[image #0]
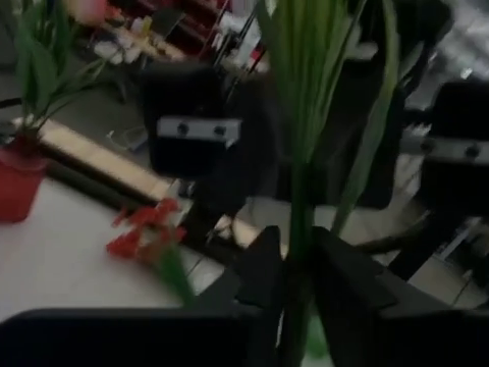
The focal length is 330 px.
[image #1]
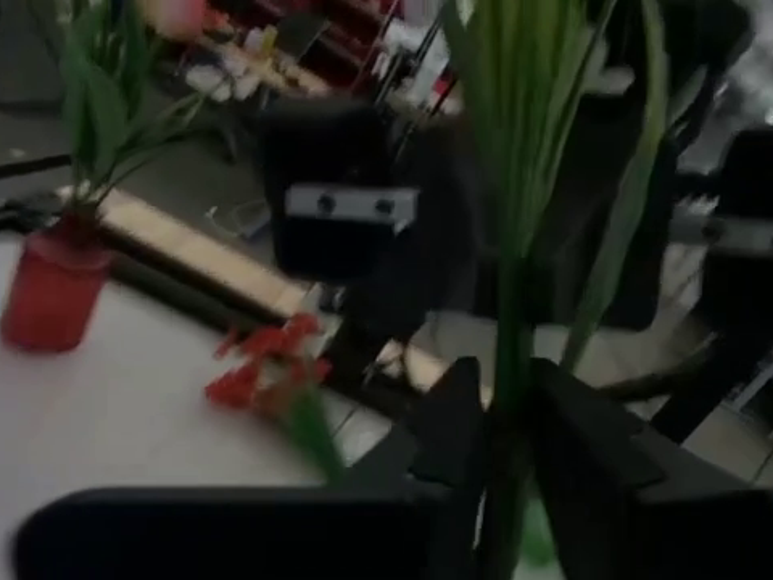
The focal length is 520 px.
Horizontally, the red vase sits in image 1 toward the left.
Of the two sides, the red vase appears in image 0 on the left.
